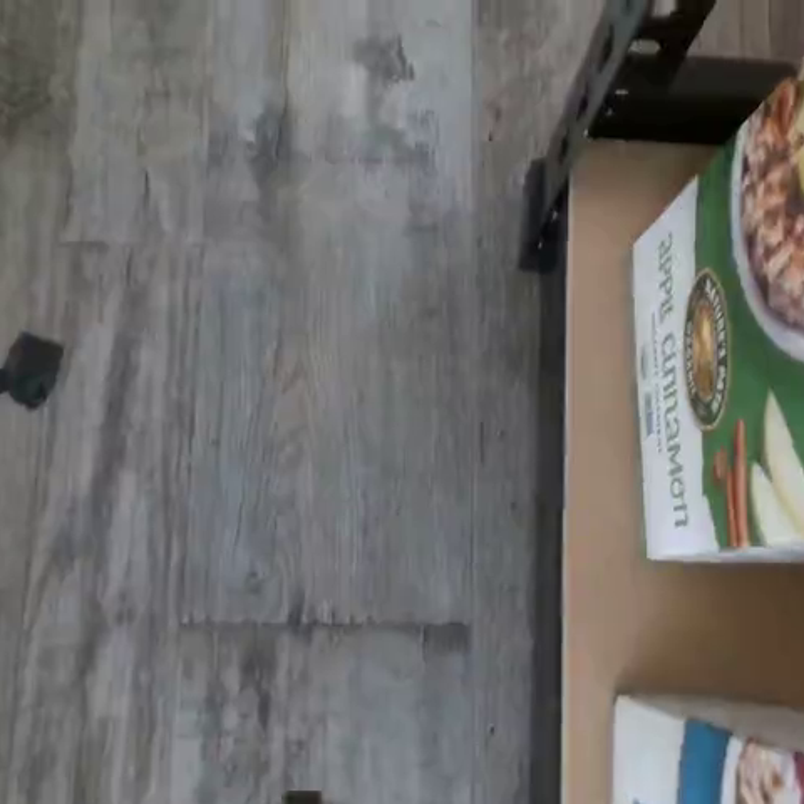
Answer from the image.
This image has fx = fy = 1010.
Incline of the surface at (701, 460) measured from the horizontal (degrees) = 86
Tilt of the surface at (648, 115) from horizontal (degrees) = 84
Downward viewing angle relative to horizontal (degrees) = 78
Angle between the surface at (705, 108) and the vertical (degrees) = 6
